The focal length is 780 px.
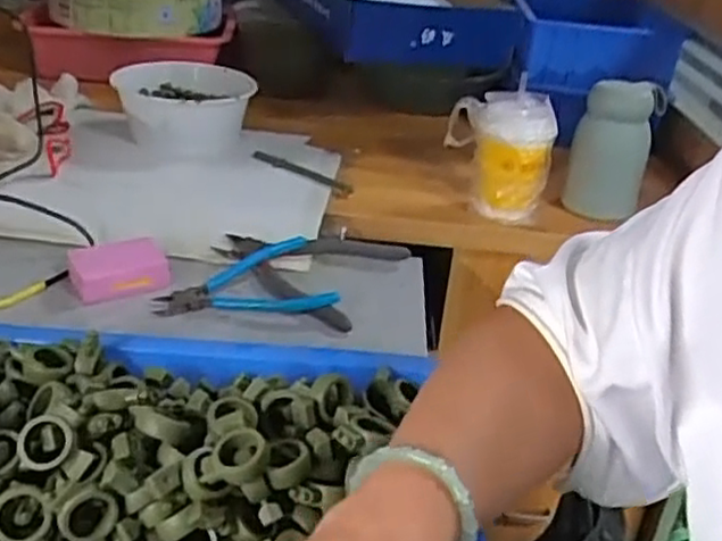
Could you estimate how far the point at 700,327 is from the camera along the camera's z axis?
33.2 centimetres

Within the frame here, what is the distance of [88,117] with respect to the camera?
1.019 metres

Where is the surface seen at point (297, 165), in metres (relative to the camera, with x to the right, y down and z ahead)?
(-0.076, -0.125, 0.927)

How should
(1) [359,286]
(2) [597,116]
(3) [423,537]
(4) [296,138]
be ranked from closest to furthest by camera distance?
(3) [423,537], (1) [359,286], (2) [597,116], (4) [296,138]

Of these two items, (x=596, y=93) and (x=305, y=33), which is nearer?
(x=596, y=93)

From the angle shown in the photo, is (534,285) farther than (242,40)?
No

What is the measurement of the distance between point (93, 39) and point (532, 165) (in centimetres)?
68.0

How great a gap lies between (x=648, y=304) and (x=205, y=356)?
25.4 cm

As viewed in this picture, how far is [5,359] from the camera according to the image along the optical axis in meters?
0.438

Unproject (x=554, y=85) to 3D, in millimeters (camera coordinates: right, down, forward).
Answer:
(253, -242, 1021)

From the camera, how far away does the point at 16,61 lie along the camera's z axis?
124.2 cm

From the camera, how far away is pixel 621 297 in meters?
0.355

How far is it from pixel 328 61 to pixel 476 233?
1.600 feet

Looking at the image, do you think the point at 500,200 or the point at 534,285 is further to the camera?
the point at 500,200

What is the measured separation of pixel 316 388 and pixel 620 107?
1.787 feet

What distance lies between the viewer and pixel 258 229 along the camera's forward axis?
2.673ft

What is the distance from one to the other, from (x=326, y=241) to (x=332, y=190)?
4.23 inches

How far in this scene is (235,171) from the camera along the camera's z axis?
91.3 cm

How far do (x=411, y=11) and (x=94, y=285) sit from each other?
0.508 meters

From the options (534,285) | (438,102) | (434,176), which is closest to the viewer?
(534,285)

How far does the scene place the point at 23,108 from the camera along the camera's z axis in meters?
0.930

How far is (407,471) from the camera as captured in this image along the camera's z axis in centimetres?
30.5

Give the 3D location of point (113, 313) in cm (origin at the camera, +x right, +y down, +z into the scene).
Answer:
(-20.4, 3.5, 64.2)
